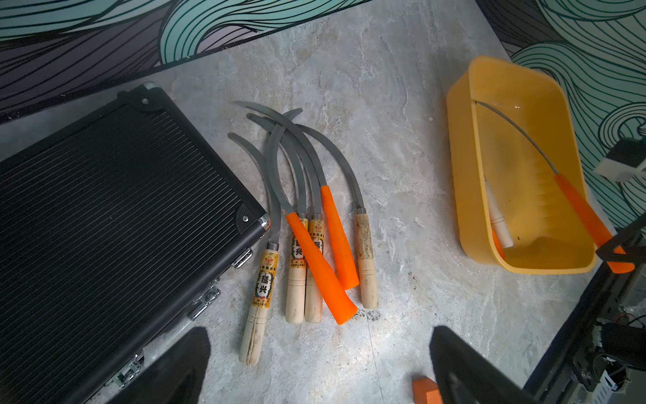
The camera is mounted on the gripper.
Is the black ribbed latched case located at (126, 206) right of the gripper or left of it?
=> Left
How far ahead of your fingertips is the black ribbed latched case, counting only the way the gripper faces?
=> About 14cm
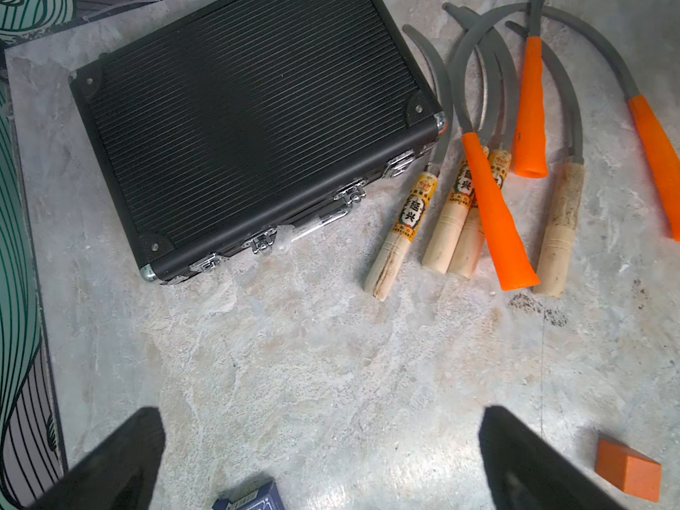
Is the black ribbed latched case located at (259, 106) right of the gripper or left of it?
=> Left
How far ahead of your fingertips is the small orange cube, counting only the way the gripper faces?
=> About 10cm
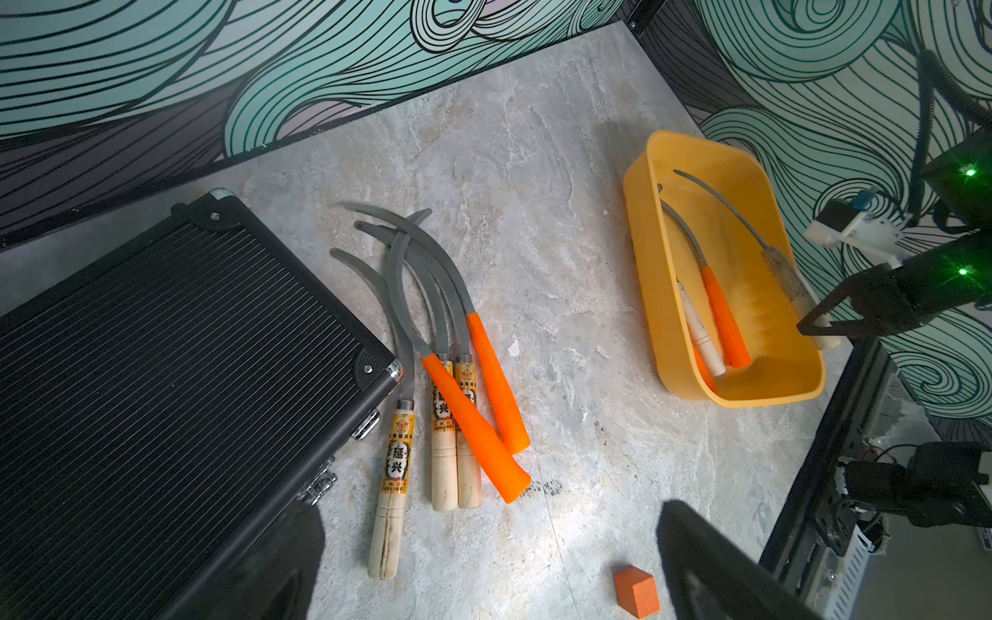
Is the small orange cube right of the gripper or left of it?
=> Right
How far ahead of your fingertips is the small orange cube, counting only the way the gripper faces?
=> About 14cm
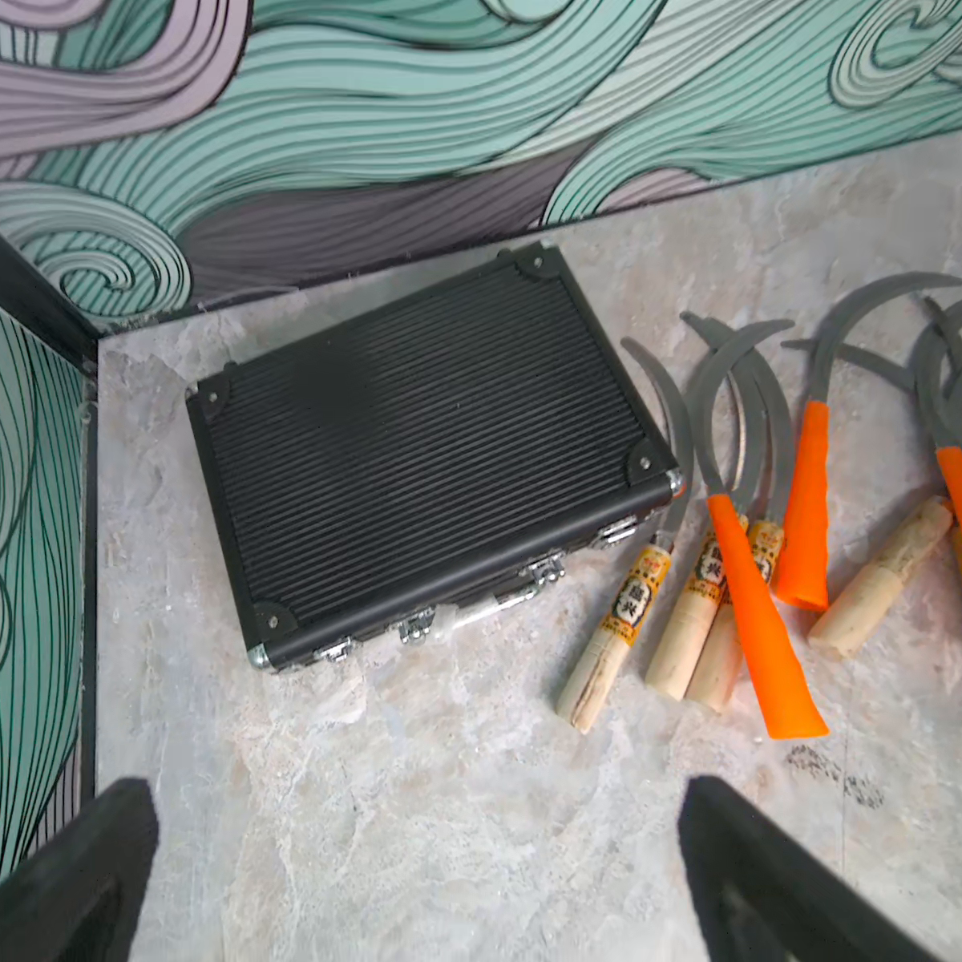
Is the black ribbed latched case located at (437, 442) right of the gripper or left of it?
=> Right
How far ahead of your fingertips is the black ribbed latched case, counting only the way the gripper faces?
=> About 28cm
